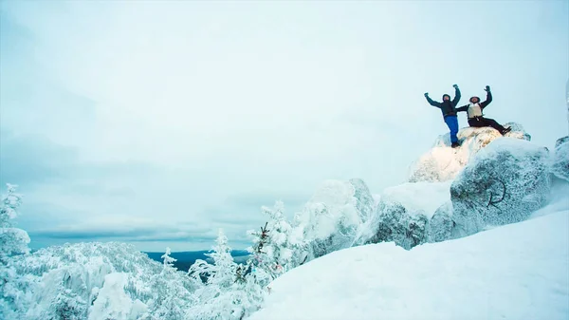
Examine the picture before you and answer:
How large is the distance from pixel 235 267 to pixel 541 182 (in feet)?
40.7

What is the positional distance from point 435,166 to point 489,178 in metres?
7.04

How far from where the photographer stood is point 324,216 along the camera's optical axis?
776 inches

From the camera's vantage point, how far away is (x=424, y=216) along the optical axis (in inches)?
571

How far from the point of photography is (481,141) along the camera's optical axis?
16.6m

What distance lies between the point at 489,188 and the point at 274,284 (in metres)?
10.2

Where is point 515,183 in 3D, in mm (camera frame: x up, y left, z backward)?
(-998, -9716, -11367)

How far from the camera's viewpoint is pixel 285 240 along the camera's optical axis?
9805mm

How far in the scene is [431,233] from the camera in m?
13.8

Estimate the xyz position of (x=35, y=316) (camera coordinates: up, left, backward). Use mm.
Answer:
(-15194, 24172, -26234)

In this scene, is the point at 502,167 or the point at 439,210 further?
the point at 439,210

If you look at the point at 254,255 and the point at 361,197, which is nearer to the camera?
the point at 254,255

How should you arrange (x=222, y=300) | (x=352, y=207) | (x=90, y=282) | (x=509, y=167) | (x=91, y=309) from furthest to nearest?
(x=90, y=282) → (x=91, y=309) → (x=352, y=207) → (x=509, y=167) → (x=222, y=300)

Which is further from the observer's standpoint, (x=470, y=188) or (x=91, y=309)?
(x=91, y=309)

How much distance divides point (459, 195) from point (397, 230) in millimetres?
3594

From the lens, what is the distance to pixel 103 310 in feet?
112

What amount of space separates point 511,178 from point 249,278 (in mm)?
11597

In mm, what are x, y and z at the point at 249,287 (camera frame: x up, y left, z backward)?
(-4086, 1113, -8688)

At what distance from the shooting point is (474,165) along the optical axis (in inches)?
493

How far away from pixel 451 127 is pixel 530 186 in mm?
8067

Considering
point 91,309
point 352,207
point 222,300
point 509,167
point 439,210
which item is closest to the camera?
point 222,300

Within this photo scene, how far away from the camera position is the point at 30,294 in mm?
15453

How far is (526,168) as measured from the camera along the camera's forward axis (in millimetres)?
11281
